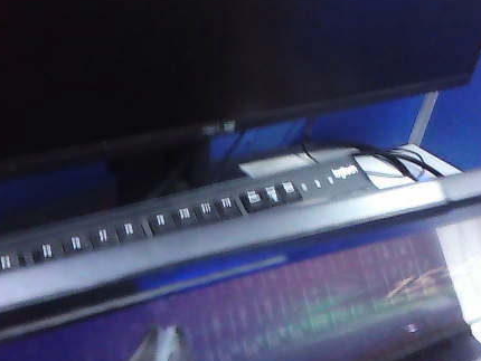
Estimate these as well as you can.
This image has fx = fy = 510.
The separation between the fingertips and the white Hasee logo measures 40.7 cm.
